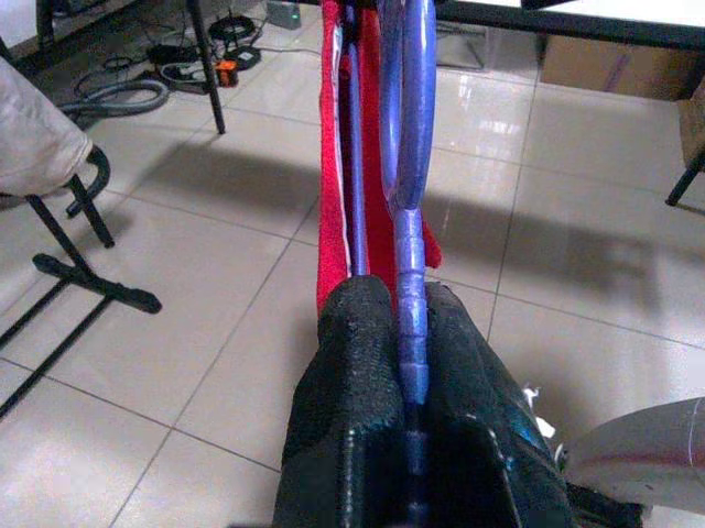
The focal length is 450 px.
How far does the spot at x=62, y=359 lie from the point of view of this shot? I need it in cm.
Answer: About 92.9 centimeters from the camera.
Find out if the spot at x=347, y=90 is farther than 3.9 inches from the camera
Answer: yes
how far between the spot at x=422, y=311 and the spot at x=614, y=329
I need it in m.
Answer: The distance is about 1.136 meters.
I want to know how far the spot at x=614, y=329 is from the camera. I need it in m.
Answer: The camera is 1.034 meters from the spot at x=614, y=329.
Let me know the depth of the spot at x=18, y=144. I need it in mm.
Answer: The depth is 680 millimeters.
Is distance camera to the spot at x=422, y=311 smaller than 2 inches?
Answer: no
